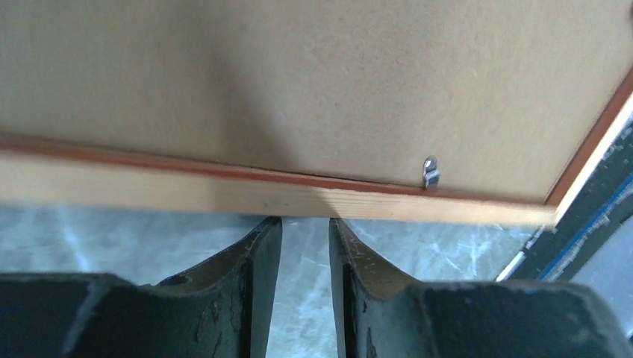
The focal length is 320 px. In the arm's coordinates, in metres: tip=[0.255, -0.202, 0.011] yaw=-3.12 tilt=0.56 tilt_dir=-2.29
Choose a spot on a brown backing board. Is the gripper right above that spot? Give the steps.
Brown backing board: at (337, 89)
Going straight down, the gripper lands at: (302, 218)
Error right in the image ≈ 0.017 m
Error up in the image ≈ 0.057 m
Image right, in the arm's axes = (cos(yaw), sin(yaw)) = (cos(-3.12), sin(-3.12)) = (-1.000, -0.022)
Image up, in the arm's axes = (-sin(yaw), cos(yaw)) = (0.022, -1.000)
Move = error right × image right + error up × image up = 0.017 × (-1.000, -0.022) + 0.057 × (0.022, -1.000) = (-0.016, -0.057) m
New position = tip + move = (0.255, -0.202) + (-0.016, -0.057) = (0.239, -0.259) m
Length of the move = √((-0.016)² + (-0.057)²) = 0.059 m
Lined up (within 0.02 m)? 0.059 ≥ 0.02, so no
